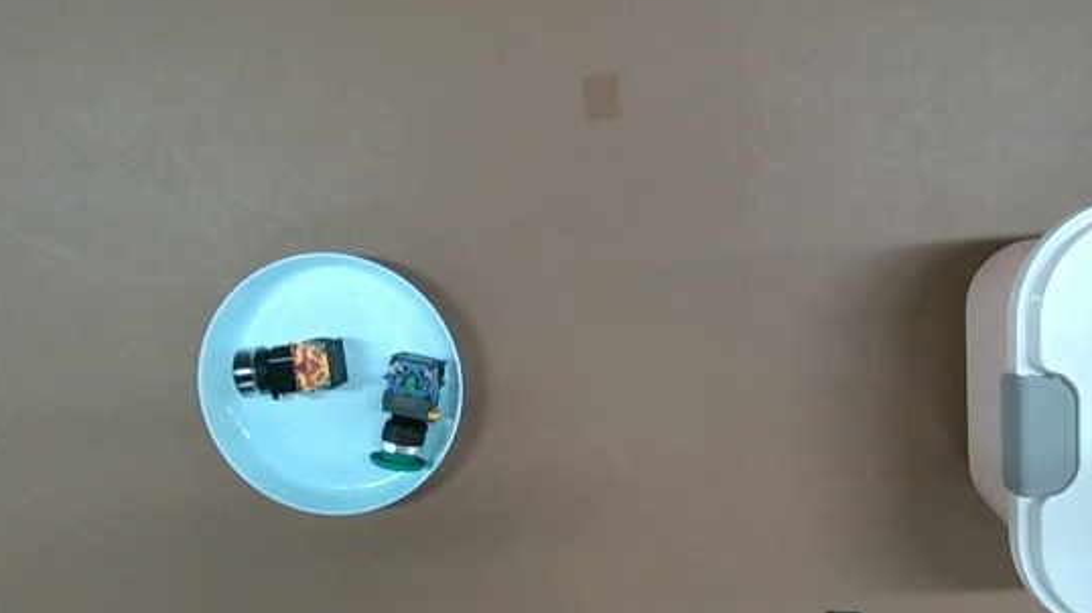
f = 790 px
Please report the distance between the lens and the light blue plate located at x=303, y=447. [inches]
22.4 in.
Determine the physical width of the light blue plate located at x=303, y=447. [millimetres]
184 mm.
